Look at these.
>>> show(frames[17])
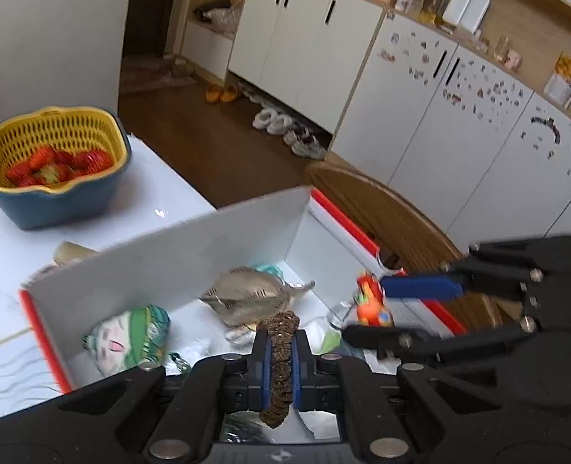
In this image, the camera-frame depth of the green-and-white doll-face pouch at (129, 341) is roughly 26.2 centimetres.
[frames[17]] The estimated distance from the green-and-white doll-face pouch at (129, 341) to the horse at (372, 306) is 18.3 centimetres.
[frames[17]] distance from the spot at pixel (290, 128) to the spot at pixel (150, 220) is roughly 193.0 centimetres
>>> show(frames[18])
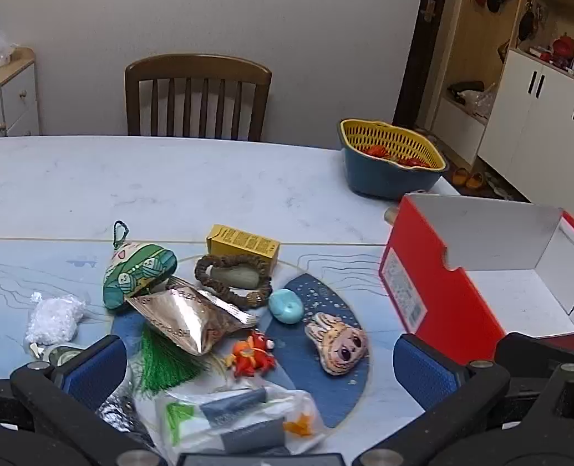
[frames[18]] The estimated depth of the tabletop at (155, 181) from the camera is 58.6 centimetres.
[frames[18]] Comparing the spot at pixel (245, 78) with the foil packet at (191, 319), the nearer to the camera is the foil packet at (191, 319).
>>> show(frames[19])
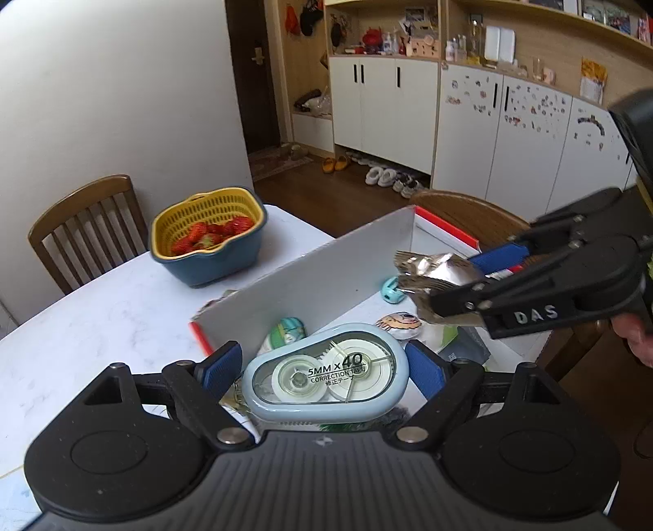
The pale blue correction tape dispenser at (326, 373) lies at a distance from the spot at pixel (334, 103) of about 258.8 centimetres.
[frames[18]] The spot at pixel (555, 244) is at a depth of 51.9 centimetres.
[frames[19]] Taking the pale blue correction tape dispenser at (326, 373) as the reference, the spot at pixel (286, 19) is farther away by 199.3 centimetres.
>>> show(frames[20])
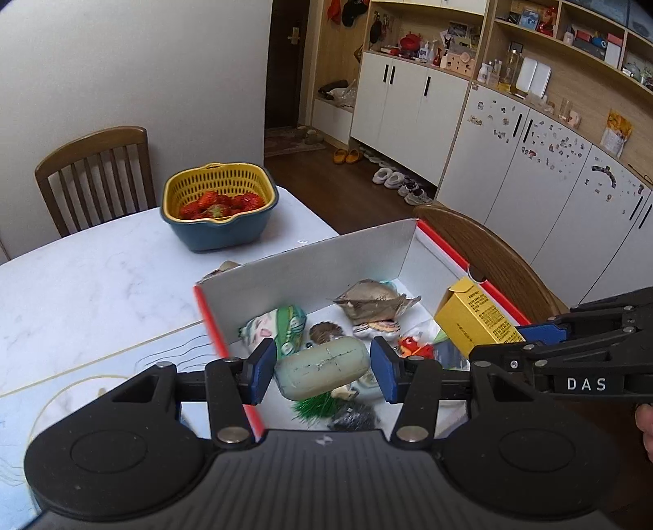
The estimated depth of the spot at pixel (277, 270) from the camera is 30.8 centimetres.
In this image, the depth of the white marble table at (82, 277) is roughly 37.2 centimetres.
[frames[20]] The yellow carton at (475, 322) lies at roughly 17.9 centimetres from the camera.
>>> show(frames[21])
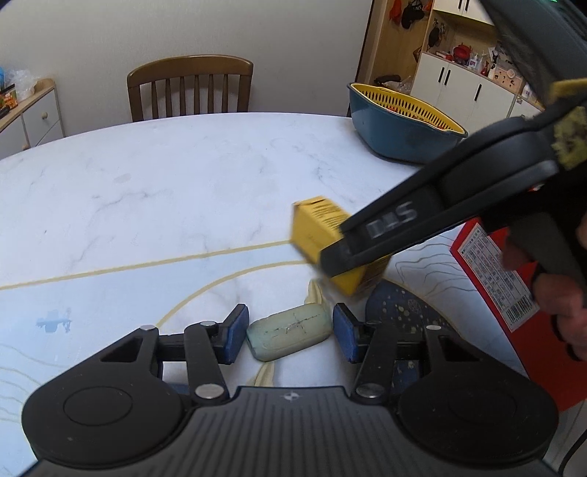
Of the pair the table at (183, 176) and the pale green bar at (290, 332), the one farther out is the table.
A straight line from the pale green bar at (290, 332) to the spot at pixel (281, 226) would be 11.0 centimetres long.
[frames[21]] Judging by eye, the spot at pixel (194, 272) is 19.0 centimetres from the camera.
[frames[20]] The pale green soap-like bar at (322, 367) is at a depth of 14.5 centimetres.
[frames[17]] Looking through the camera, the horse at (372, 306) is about 20.7 centimetres away.
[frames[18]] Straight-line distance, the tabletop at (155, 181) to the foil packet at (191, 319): 31.5 centimetres.
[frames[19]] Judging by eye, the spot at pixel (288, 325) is 29.1 centimetres from the camera.
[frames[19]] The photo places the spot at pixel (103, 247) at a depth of 93.5 centimetres.
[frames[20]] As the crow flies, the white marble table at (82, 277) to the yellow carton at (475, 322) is 51.9 centimetres.
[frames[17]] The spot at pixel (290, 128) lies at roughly 224.4 centimetres from the camera.
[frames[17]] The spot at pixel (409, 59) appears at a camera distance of 162.1 centimetres.
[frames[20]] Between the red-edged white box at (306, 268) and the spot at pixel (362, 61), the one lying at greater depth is the spot at pixel (362, 61).
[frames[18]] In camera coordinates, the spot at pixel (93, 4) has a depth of 105.0 centimetres.
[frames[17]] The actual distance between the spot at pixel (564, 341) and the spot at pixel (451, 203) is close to 176.8 centimetres.
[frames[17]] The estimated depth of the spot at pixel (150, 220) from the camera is 42.6 centimetres.
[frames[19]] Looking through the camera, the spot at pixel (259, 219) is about 41.9 centimetres away.
